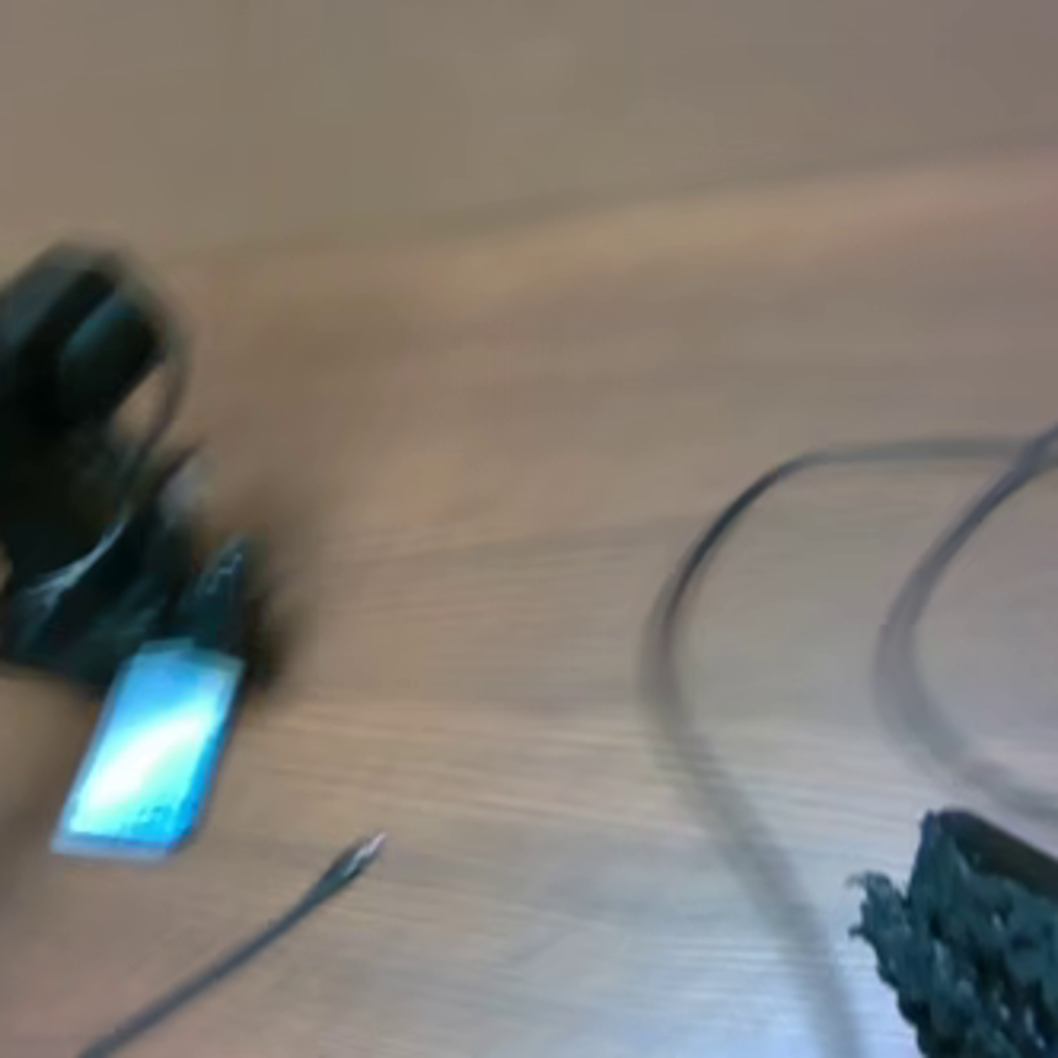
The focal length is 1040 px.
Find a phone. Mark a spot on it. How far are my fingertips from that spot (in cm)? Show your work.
Where the fingertips would meet: at (409, 860), depth ≈ 9.5 cm
Phone: at (160, 728), depth ≈ 54.4 cm
Forward = object depth − fingertip depth = 54.4 − 9.5 = 44.9 cm
Right of the fingertips ≈ -13.2 cm
Down from the fingertips ≈ 9.6 cm
Total distance = √(forward² + right² + down²) = √(44.9² + (-13.2)² + 9.6²) = 47.8 cm
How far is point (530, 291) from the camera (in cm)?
67.7
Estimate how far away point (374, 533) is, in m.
0.594
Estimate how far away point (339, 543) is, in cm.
59.7
